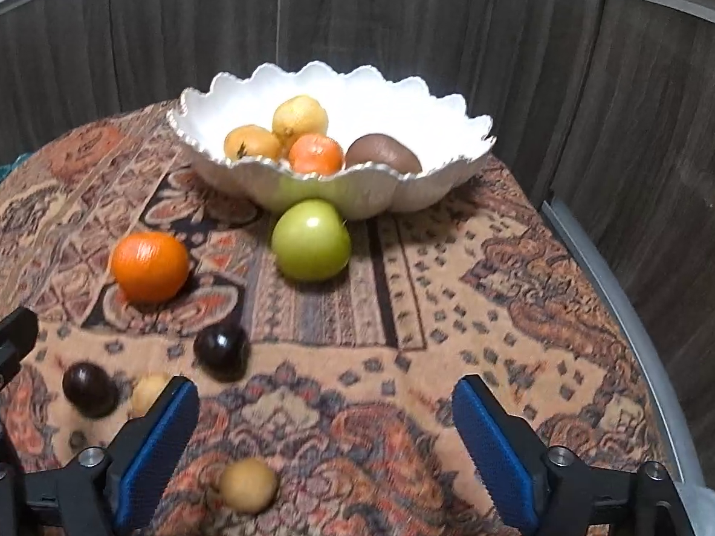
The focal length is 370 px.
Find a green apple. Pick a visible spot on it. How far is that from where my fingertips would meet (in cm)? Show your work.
Where the fingertips would meet: pixel (328, 379), depth: about 12.9 cm
Green apple: pixel (310, 238), depth: about 20.7 cm
Ahead = object depth - fingertip depth = 20.7 - 12.9 = 7.8 cm
Right of the fingertips: about -0.9 cm
Down from the fingertips: about -5.7 cm
Total distance = sqrt(ahead^2 + right^2 + down^2) = sqrt(7.8^2 + (-0.9)^2 + (-5.7)^2) = 9.7 cm
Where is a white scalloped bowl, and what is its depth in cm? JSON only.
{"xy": [451, 143], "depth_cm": 32.4}
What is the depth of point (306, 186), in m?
0.216
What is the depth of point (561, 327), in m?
0.208
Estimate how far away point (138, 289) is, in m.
0.190
